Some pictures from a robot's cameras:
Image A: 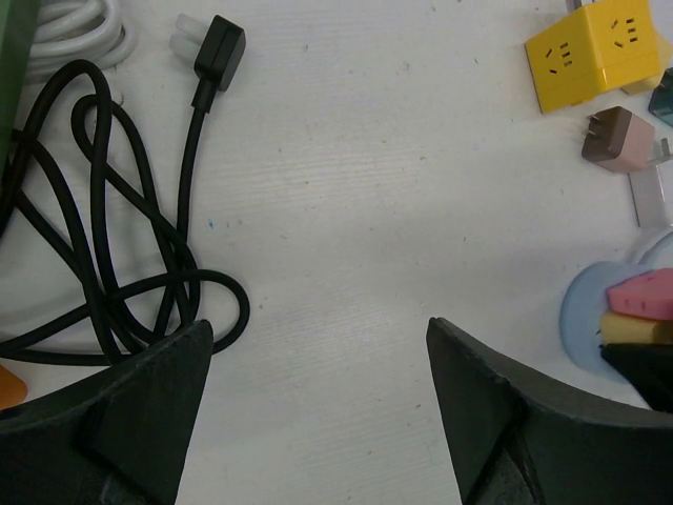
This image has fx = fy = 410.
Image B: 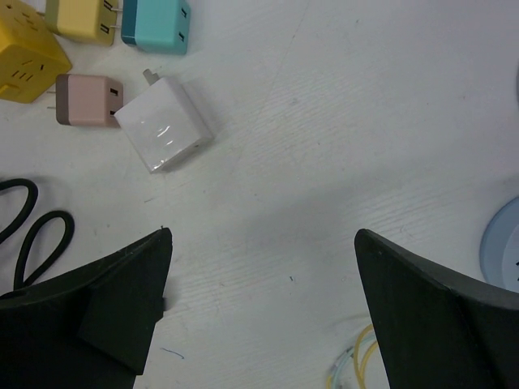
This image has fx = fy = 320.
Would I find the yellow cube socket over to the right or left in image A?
Right.
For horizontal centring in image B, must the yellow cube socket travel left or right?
Right.
